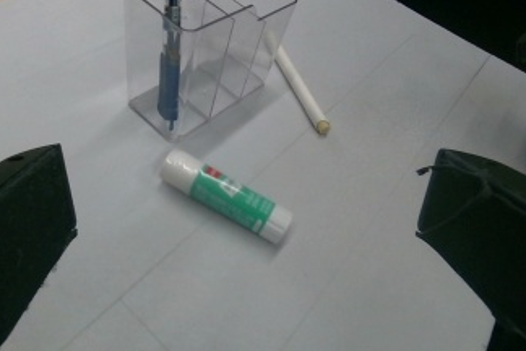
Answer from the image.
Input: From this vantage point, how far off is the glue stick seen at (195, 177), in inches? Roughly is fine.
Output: 10 in
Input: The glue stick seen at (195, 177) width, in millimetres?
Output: 24 mm
